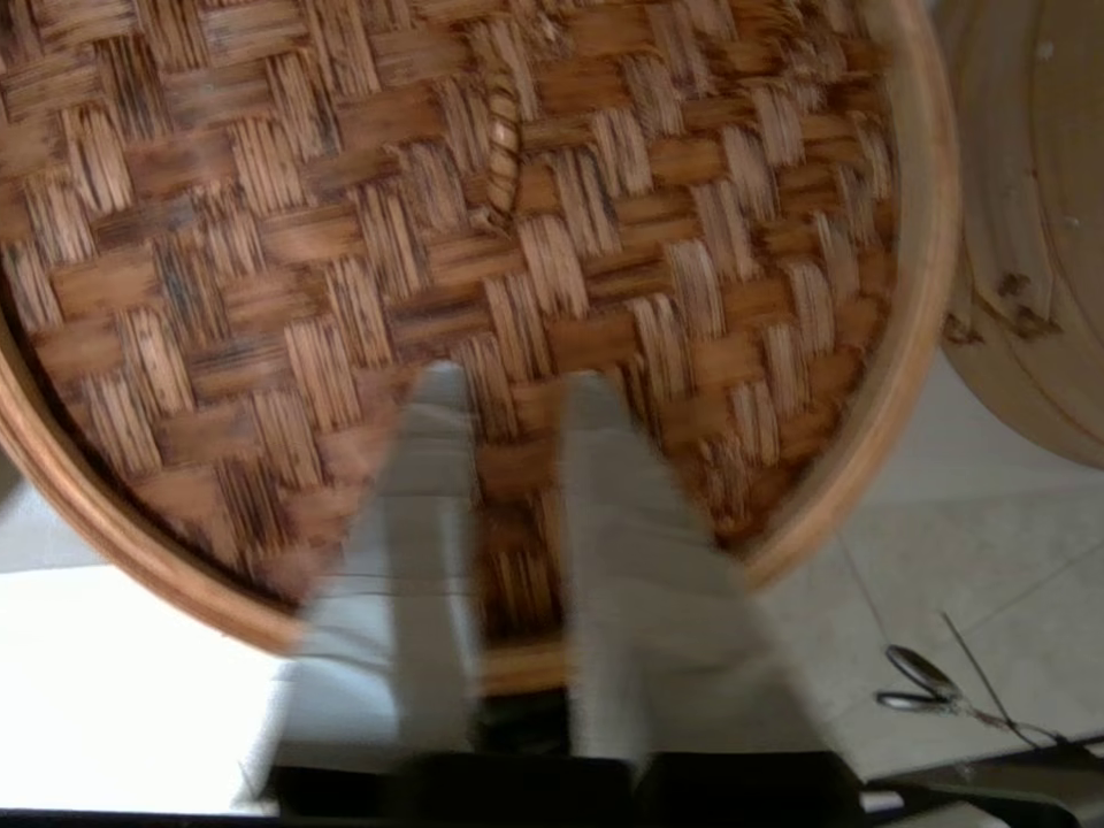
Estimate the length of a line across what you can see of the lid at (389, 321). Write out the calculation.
Physical size: about 24.1 cm
Edge pixels: (8, 321), (887, 321)
Size in the image = 887 - 8 = 879 px
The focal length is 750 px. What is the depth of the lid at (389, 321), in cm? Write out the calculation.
Distance = focal length * physical size / size in the image = 750 * 24.1 / 879 = 20.6 cm
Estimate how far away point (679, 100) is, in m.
0.201
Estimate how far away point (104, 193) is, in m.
0.181
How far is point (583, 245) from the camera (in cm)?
19.6
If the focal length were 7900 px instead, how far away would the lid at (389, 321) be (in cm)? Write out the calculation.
Distance = focal length * physical size / size in the image = 7900 * 24.1 / 879 = 216.6 cm
